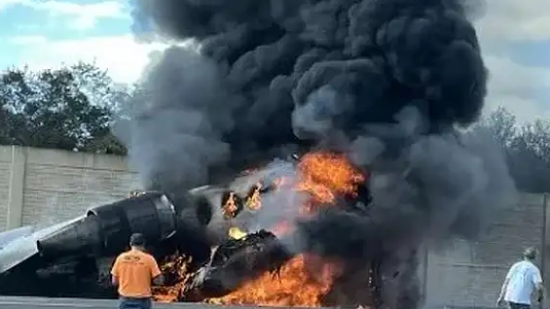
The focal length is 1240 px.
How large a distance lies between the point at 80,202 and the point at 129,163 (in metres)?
2.59

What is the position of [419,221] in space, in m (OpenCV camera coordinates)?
(3.74, 1.73, 32.29)

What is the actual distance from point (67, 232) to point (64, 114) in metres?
22.1

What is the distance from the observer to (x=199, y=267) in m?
31.0

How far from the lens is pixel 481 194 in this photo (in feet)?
109

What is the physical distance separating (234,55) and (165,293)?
7.23 m

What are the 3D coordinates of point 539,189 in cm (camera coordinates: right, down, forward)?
(902, 121, 4242)

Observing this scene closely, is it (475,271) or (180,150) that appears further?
(475,271)

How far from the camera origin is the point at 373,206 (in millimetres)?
31571

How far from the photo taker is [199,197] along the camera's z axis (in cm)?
3135

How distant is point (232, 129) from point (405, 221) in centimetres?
534

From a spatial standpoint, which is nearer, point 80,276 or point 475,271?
point 80,276

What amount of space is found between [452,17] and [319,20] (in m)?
3.41

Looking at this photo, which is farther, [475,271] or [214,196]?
[475,271]

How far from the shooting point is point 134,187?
35959mm

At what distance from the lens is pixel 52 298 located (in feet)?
93.5

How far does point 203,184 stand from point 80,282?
4.15 m

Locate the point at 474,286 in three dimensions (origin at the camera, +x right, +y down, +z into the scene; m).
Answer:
(6.28, 4.15, 39.06)

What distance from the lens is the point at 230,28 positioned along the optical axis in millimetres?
34123

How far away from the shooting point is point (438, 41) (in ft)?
104

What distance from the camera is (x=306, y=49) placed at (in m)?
33.1
